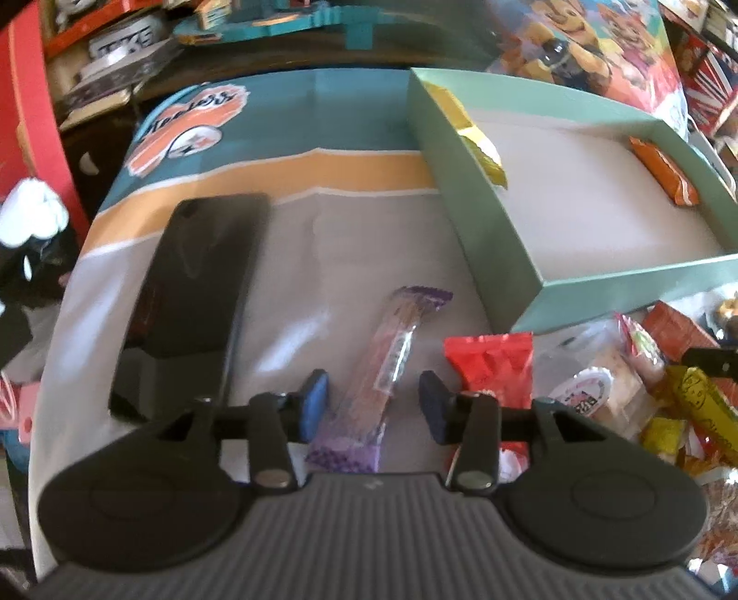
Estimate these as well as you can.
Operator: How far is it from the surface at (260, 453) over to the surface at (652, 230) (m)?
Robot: 0.358 metres
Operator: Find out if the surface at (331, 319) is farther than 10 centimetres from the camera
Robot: yes
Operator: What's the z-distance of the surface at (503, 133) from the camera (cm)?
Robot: 29.7 centimetres
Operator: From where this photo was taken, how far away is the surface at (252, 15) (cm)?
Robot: 35.1 centimetres
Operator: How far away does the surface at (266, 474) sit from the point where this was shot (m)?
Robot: 0.061 metres
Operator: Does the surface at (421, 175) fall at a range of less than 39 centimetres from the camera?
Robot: yes
